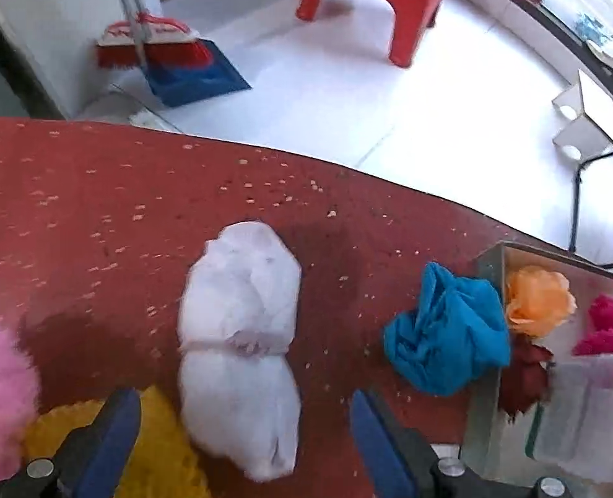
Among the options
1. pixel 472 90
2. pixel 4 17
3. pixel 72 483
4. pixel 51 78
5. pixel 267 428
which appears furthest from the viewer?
pixel 472 90

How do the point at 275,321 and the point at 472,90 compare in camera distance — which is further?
the point at 472,90

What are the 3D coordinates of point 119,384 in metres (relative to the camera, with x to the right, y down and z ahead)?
(-0.103, 0.075, 0.185)

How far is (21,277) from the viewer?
0.193 m

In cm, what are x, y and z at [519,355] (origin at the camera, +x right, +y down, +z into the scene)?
(12.2, 5.4, 18.5)

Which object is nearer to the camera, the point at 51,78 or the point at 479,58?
the point at 51,78

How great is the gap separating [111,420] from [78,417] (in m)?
0.102

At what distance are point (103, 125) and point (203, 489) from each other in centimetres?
24.3

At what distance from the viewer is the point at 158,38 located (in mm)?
692

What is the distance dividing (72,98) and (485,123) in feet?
3.618

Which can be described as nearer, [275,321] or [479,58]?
[275,321]

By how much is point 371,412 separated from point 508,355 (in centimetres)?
10.3

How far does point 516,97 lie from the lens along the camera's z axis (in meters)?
1.065

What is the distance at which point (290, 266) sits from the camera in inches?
6.92

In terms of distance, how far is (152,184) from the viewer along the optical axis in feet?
0.739

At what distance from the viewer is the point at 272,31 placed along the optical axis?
3.234 ft

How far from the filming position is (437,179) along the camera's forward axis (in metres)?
0.885

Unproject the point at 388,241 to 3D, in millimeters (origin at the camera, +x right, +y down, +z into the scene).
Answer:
(51, -5, 235)

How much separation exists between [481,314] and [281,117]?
31.23 inches

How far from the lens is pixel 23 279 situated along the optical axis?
0.633 ft

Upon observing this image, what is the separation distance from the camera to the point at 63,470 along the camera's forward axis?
0.201ft

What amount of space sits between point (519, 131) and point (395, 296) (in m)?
1.074

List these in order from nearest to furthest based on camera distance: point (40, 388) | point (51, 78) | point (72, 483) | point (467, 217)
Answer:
point (72, 483)
point (40, 388)
point (467, 217)
point (51, 78)
